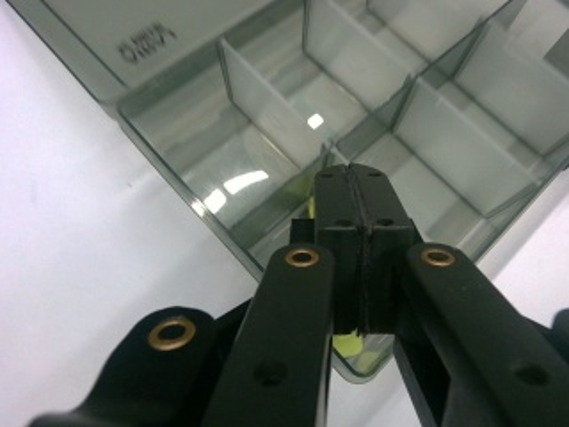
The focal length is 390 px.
Of the box seen at <388, 134> and the spot at pixel <392, 326>, the one with the larger depth is the box seen at <388, 134>.
The spot at pixel <95, 57> appears at a camera distance of 7.2 in.
The spot at pixel <466, 82> is more remote from the camera than the spot at pixel <420, 114> by 1.2 in.
In this image, the depth of the spot at pixel <164, 112> is roughly 7.4 in.
The spot at pixel <8, 205> is at a depth of 7.0 in.
Measured from the camera, the spot at pixel <187, 246> is 6.7 in away.
A string stretched from the spot at pixel <466, 82> to the box seen at <388, 134> would measure 2.0 in.
